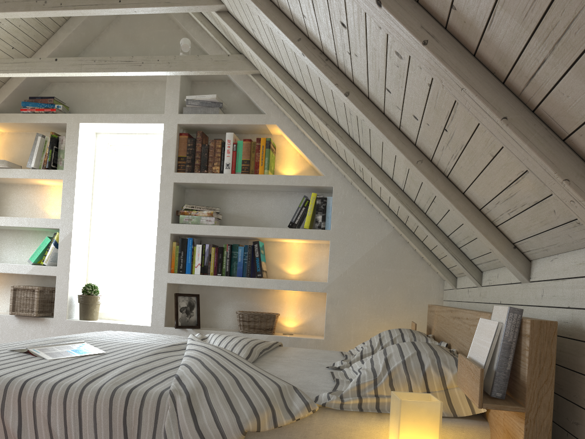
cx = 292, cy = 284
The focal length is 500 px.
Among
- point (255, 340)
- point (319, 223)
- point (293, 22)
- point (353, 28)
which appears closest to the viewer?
point (353, 28)

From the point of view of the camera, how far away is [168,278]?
325 centimetres

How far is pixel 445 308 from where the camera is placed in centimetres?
207

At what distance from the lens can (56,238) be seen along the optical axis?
341 cm

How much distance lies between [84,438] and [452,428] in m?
0.93

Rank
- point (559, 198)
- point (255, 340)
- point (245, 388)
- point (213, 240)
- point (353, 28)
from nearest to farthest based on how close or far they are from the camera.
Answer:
point (559, 198) → point (353, 28) → point (245, 388) → point (255, 340) → point (213, 240)

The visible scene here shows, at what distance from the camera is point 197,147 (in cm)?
327

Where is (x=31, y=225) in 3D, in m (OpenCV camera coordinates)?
(-1.77, -0.40, 3.42)

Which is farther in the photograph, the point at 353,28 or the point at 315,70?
the point at 315,70

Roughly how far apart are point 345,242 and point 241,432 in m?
2.05

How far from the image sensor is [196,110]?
326 cm

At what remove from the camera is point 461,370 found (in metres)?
1.15

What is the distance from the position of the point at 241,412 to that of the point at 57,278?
265cm

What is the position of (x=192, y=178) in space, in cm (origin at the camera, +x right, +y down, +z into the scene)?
(-65, -68, 324)

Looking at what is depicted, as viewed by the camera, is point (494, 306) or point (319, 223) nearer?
point (494, 306)

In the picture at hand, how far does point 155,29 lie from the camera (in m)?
3.52

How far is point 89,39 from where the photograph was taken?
11.7ft

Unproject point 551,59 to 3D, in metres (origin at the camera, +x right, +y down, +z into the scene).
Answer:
(0.32, -0.28, 0.62)

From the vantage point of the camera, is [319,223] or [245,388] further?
[319,223]

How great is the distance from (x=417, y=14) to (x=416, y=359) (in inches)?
33.9

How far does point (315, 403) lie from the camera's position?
4.01 ft

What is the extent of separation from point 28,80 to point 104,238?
46.6 inches

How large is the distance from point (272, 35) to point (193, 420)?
4.38 feet
